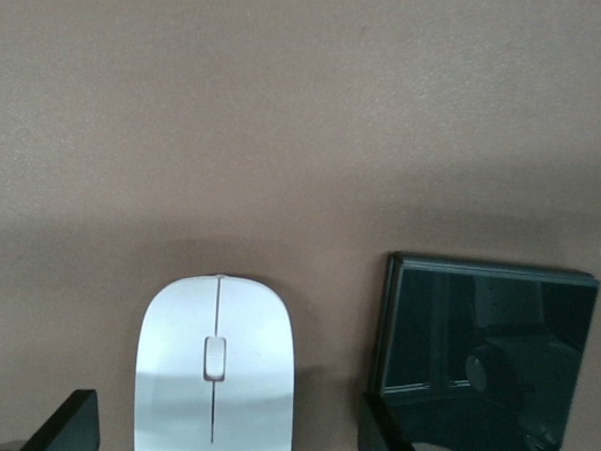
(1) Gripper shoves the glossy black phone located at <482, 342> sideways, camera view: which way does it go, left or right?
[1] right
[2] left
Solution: 1
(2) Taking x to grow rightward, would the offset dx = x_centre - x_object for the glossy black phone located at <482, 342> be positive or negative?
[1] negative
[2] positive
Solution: 1
